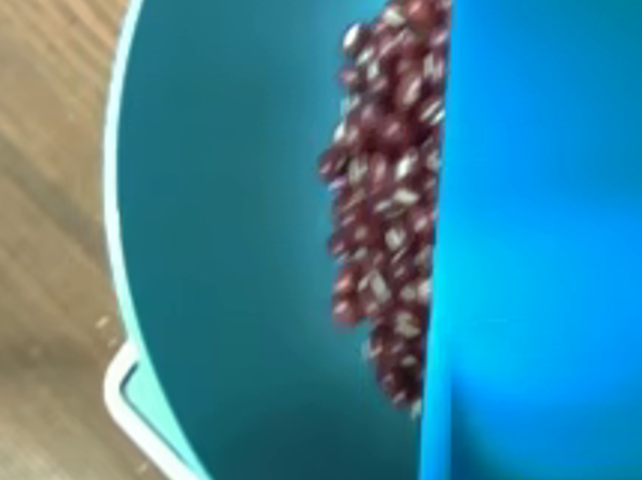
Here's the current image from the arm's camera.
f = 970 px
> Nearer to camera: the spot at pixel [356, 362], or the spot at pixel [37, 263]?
the spot at pixel [356, 362]
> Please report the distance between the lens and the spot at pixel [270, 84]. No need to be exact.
20 cm
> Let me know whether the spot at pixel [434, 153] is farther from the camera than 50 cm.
no
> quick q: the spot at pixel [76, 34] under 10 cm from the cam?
no
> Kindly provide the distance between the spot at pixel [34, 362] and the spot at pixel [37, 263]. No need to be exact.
3 cm
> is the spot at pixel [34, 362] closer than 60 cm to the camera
yes
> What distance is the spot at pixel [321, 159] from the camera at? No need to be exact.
21 cm
